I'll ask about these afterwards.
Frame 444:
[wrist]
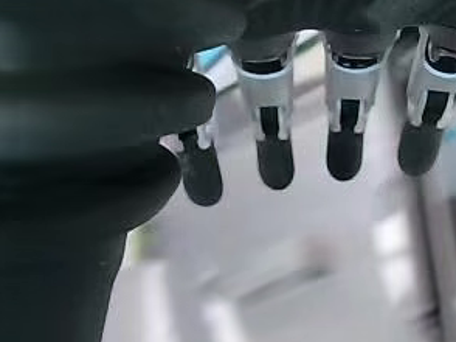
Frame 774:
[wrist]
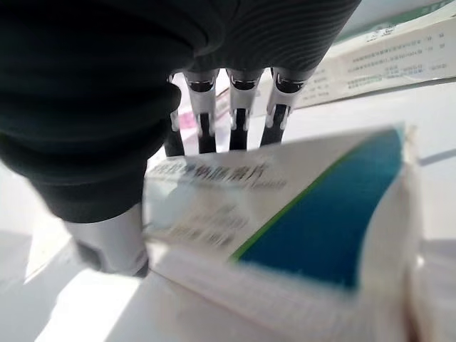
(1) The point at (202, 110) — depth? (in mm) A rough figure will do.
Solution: ~118 mm
